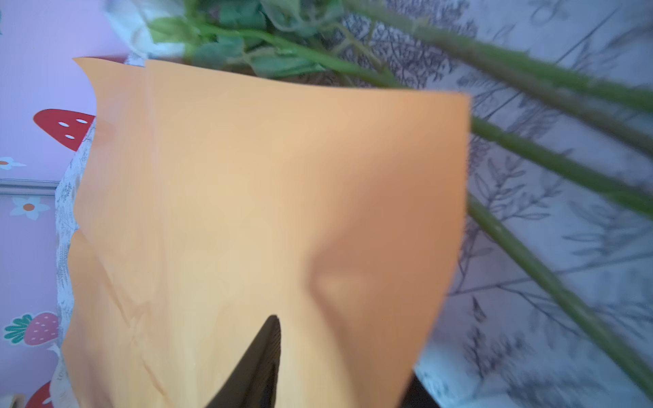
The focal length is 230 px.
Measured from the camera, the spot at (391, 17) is eleven centimetres away.
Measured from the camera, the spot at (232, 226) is fourteen centimetres away.
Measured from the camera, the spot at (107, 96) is thirty centimetres away.
